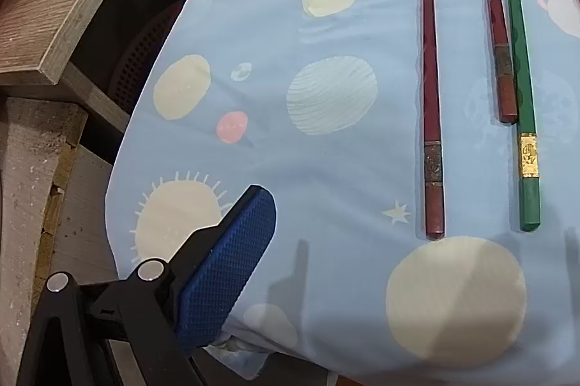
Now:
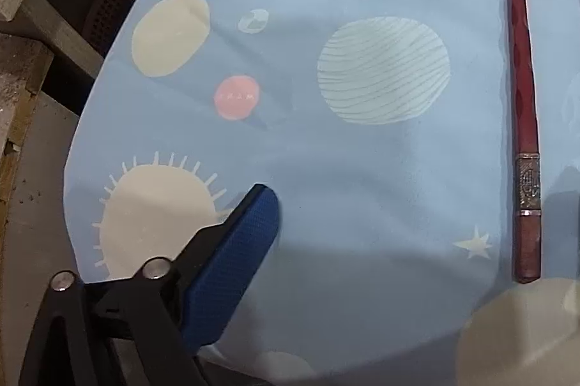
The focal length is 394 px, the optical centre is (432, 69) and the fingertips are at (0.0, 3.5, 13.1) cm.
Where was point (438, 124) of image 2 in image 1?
[368, 129]
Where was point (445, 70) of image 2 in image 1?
[374, 89]
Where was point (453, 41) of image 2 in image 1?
[381, 67]
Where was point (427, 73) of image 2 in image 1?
[361, 93]
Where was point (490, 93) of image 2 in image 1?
[408, 102]
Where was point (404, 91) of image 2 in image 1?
[345, 108]
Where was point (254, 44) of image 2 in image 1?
[242, 88]
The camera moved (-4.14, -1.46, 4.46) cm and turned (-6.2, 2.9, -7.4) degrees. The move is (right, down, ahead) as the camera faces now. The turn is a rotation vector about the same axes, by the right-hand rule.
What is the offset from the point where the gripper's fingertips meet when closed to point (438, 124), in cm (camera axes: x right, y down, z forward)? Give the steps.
Same point in image 1: (368, 129)
Lens distortion: small
Corrected for the turn = (368, 129) rotated by (6.2, -2.9, 7.4) degrees = (344, 76)
Parallax in x = 344 - 438 = -94 px
Pixels from centre = 344 - 432 = -88 px
Depth = (focal length * move right - pixels from centre * move ahead) / parallax = (394 * (-4.14) - (-88) * 4.46) / (-94) = (-1631.16 - (-392.48)) / (-94) = -1238.68 / (-94) = 13.2 cm
Right of the camera = (x - centre x) * depth / focal length = (438 - 432) * 13.2 / 394 = 0.2 cm
Down from the camera = (y - centre y) * depth / focal length = (124 - 69) * 13.2 / 394 = 1.8 cm
Offset = (right, down, depth) - fingertips = (0.2, 1.8, 13.2) - (0.0, 3.5, 13.1) = (0.2, -1.7, 0.1) cm
Is that point where the fingertips would close? maybe
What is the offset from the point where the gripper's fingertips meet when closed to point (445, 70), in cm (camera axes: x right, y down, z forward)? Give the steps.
Same point in image 1: (374, 89)
Lens distortion: small
Corrected for the turn = (374, 89) rotated by (6.2, -2.9, 7.4) degrees = (354, 37)
Parallax in x = 354 - 445 = -91 px
Pixels from centre = 354 - 432 = -78 px
Depth = (focal length * move right - pixels from centre * move ahead) / parallax = (394 * (-4.14) - (-78) * 4.46) / (-91) = (-1631.16 - (-347.88)) / (-91) = -1283.28 / (-91) = 14.1 cm
Right of the camera = (x - centre x) * depth / focal length = (445 - 432) * 14.1 / 394 = 0.5 cm
Down from the camera = (y - centre y) * depth / focal length = (70 - 69) * 14.1 / 394 = 0.0 cm
Offset = (right, down, depth) - fingertips = (0.5, 0.0, 14.1) - (0.0, 3.5, 13.1) = (0.5, -3.5, 1.0) cm
Is that point where the fingertips would close? no
